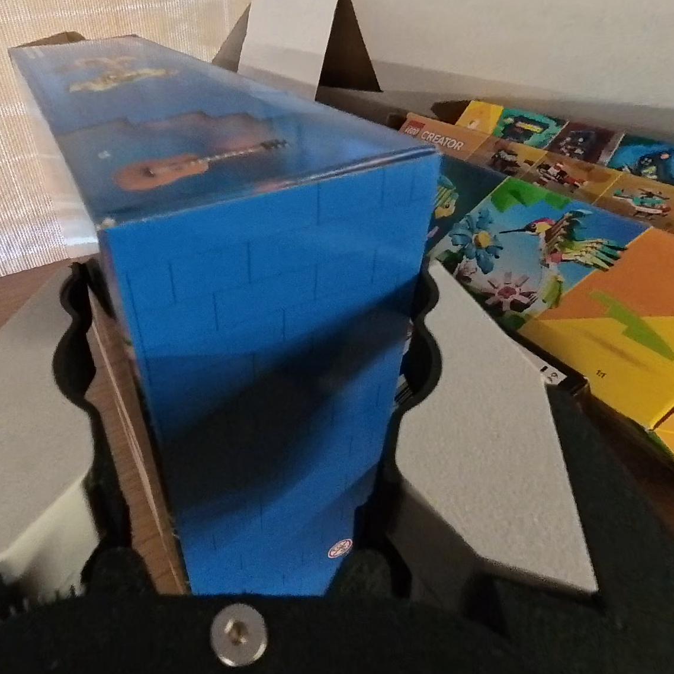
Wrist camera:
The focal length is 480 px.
Compared with point (459, 642), is point (350, 319) farther from the camera?
Answer: yes
Please tell me the depth of point (193, 76) as seen from the camera. Tell me briefly.
Answer: Maybe 16.2 cm.
Where along the depth axis is point (93, 253), counting from the camera? Tell me briefly.
Answer: About 9.3 cm.
What distance is the long blue toy-brick box near (276, 348) from the camera at? Tell me briefly.
Answer: Maybe 11.2 cm.
